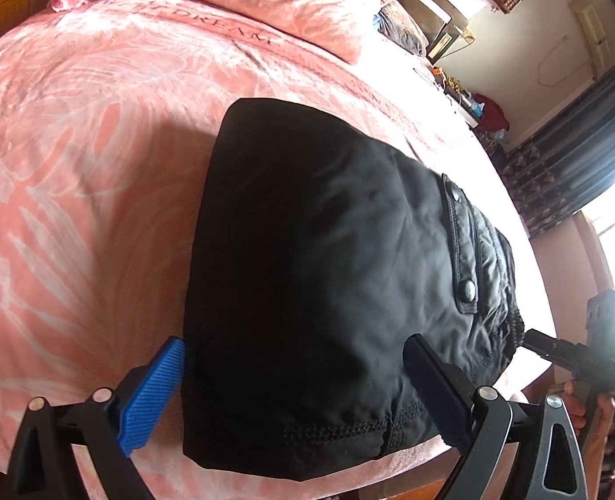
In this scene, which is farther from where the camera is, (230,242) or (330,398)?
(230,242)

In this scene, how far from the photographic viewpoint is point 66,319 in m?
0.108

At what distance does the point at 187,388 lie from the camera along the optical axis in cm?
10.1

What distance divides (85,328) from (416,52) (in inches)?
71.78

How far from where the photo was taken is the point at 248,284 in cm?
12.1

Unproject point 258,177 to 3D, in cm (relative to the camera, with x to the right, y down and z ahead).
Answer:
(-2.7, -4.1, 14.9)

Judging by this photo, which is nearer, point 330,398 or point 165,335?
point 330,398

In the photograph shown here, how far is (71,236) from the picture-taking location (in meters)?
0.127

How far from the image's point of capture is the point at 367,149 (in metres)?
0.174

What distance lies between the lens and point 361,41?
480 millimetres

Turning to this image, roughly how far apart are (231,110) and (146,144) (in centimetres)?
7.5

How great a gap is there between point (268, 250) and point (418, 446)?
0.720 feet

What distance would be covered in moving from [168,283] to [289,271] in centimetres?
8.5

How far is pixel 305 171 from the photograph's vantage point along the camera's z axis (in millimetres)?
150

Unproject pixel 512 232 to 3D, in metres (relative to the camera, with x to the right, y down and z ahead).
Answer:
(0.631, -0.058, 0.661)

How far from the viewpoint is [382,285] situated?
0.447 feet

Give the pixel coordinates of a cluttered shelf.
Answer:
[465,107]

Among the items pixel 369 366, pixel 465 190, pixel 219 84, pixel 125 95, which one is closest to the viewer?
pixel 369 366
